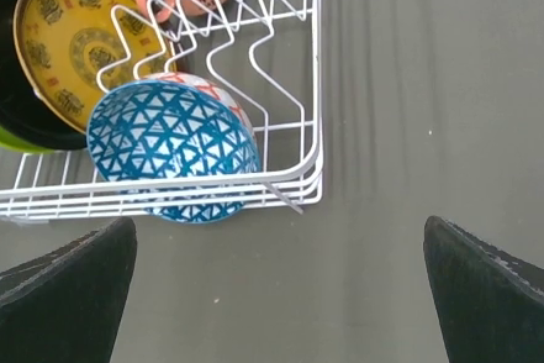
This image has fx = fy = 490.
Is the rack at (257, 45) beyond where the jaws end up after a 200 millimetres advance along their pointing direction? Return JSON.
Answer:
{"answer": true}
Which is nearer to the fingers' tips: the blue patterned bowl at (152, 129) or the yellow plate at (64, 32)? Return JSON.
Answer:
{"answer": "blue patterned bowl"}
Which way to the rack from the tool tip, left or right? Return JSON.
Answer:
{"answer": "left"}
